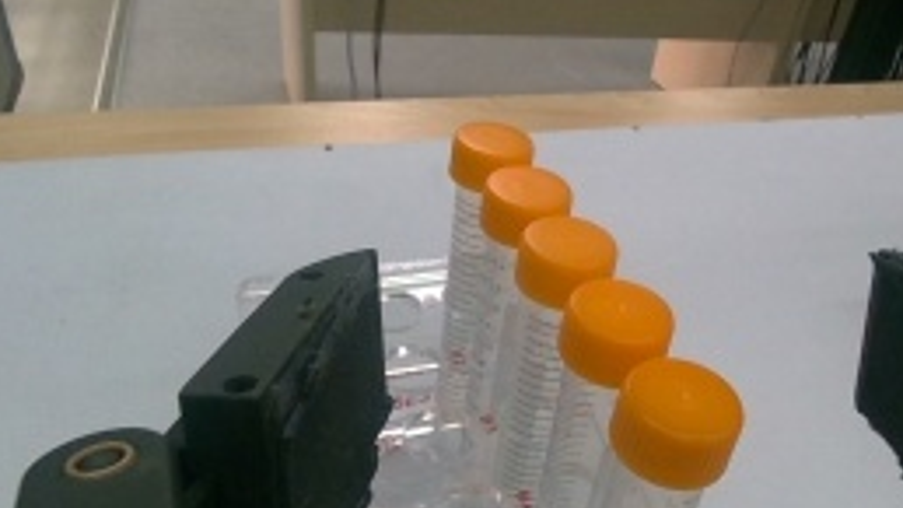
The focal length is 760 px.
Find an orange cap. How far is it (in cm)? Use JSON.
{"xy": [677, 415], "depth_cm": 12.1}
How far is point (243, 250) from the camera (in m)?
0.34
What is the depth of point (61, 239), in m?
0.33
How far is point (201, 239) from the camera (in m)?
0.34
